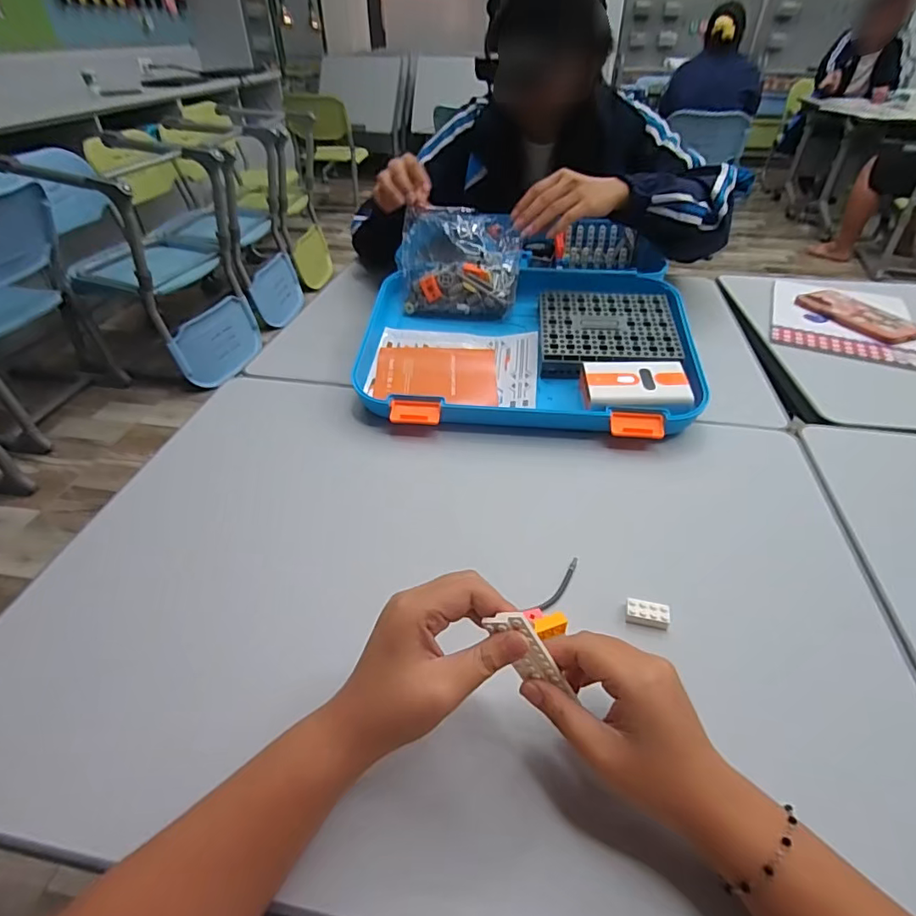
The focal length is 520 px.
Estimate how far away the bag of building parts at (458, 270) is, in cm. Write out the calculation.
Edges: (395, 261), (520, 261)
Physical size ≈ 16.8 cm
Size in the image = 520 − 395 = 125 px
Distance = focal length × physical size ÷ size in the image = 520 × 16.8 ÷ 125 = 69.9 cm
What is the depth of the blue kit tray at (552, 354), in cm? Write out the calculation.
Edges: (353, 365), (709, 388)
Physical size ≈ 45.3 cm
Size in the image = √((709 − 353)² + (388 − 365)²) = 357 px
Distance = focal length × physical size ÷ size in the image = 520 × 45.3 ÷ 357 = 66.0 cm
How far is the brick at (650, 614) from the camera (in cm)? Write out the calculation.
Edges: (625, 609), (670, 619)
Physical size ≈ 3.7 cm
Size in the image = √((670 − 625)² + (619 − 609)²) = 46 px
Distance = focal length × physical size ÷ size in the image = 520 × 3.7 ÷ 46 = 41.8 cm
